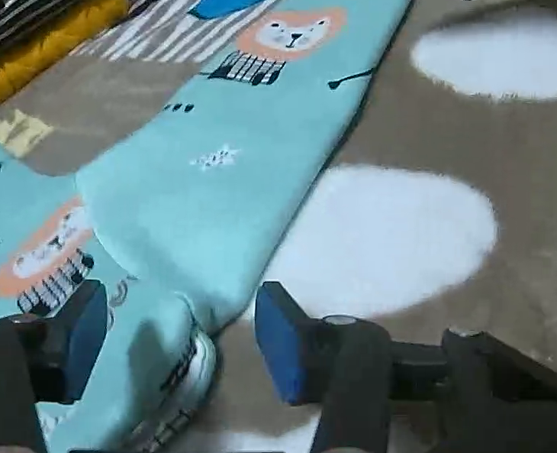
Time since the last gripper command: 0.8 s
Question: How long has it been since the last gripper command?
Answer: It has been 0.8 s since the last gripper command.

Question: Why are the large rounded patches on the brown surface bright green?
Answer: They aren't green; the large rounded patches on the brown surface are white.

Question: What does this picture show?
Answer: A turquoise cloth item with lion faces on it lies on a brown surface with white patches, with dark gripper fingers at the bottom of the view.

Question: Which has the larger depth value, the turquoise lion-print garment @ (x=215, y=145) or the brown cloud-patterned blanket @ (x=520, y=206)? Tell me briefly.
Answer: The turquoise lion-print garment, it's more distant.

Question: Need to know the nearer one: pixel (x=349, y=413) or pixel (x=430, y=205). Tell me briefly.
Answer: Pixel (x=349, y=413).

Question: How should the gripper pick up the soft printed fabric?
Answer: Pinch a raised fold of the fabric gently between the fingers and lift it slowly so it doesn't slip or snag.

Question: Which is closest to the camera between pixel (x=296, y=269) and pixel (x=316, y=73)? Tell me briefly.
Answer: Going with pixel (x=296, y=269).

